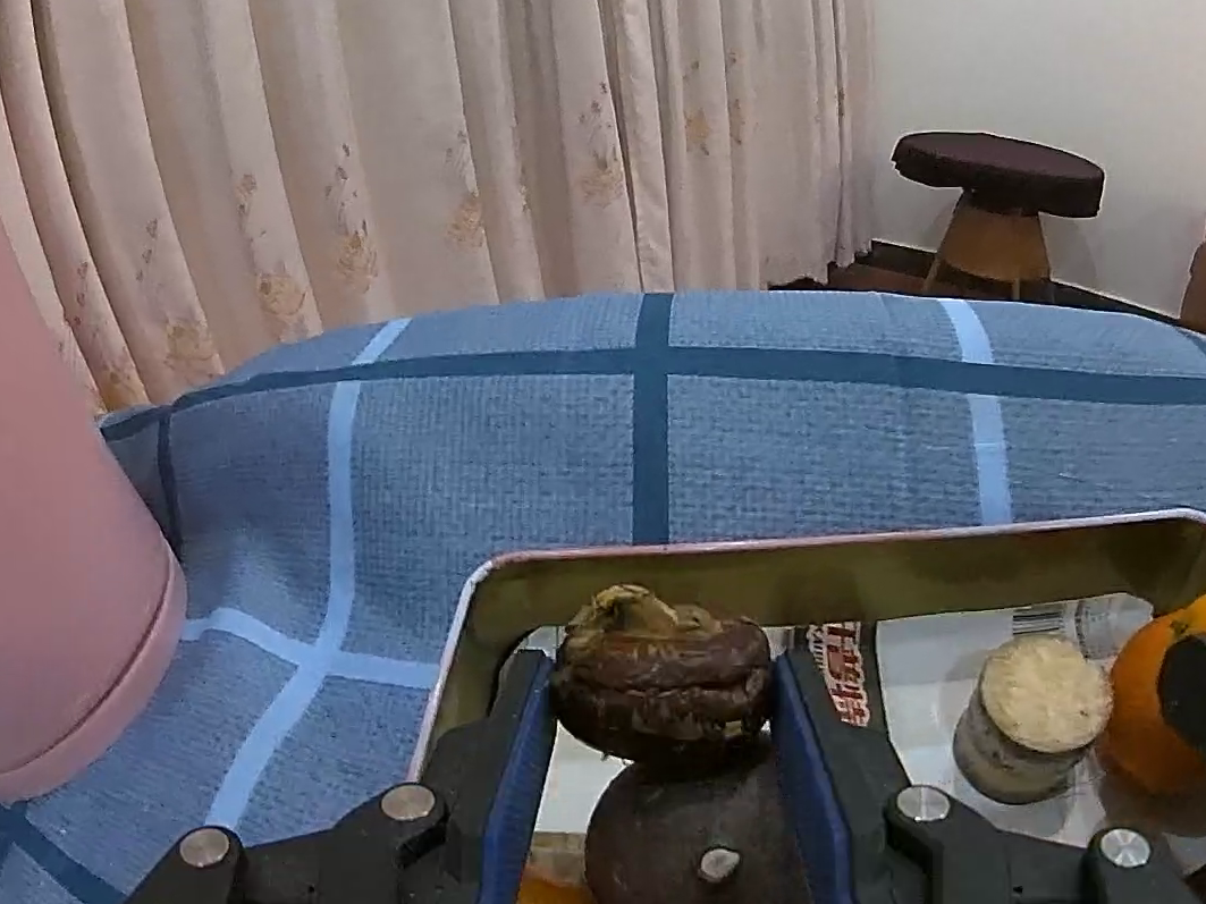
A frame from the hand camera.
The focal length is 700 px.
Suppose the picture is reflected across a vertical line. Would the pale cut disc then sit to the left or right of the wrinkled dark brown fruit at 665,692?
left
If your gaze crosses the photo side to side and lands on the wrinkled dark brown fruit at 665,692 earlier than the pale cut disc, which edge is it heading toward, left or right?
right
